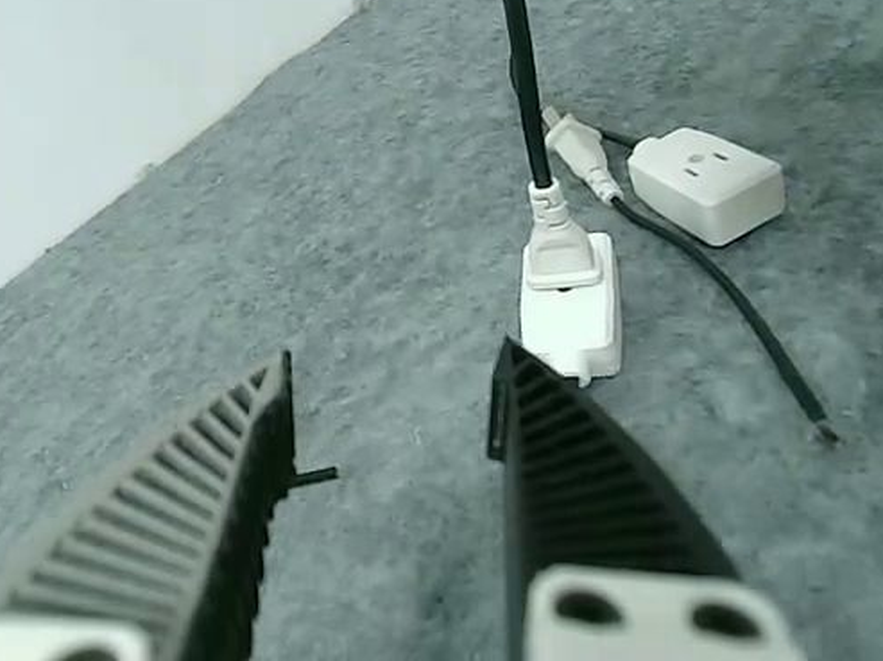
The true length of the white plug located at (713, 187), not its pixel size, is 5.4 cm.
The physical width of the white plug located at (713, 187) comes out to 3.5 cm.
